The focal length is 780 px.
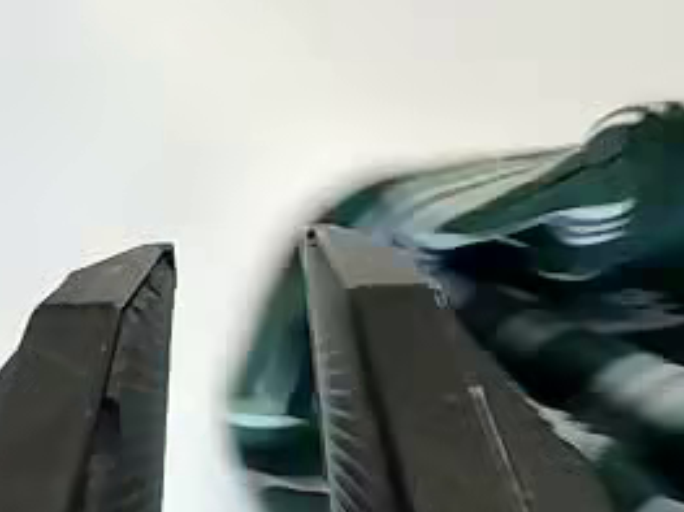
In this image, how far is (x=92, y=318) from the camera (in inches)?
2.82

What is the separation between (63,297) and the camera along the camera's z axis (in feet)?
0.246

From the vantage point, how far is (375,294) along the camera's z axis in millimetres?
78

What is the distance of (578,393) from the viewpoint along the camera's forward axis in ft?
0.689

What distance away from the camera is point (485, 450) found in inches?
2.57

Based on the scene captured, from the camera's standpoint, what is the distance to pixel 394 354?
2.81 inches

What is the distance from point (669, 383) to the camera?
0.210 meters

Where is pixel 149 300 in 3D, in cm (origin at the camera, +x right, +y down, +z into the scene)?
(-2.1, 0.5, 8.3)

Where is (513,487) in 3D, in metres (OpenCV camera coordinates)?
(0.012, 0.017, 0.063)

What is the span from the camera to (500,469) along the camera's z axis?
0.210ft

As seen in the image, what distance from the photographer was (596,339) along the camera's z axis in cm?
21.7

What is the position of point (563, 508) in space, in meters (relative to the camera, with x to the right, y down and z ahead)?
(0.016, 0.018, 0.063)
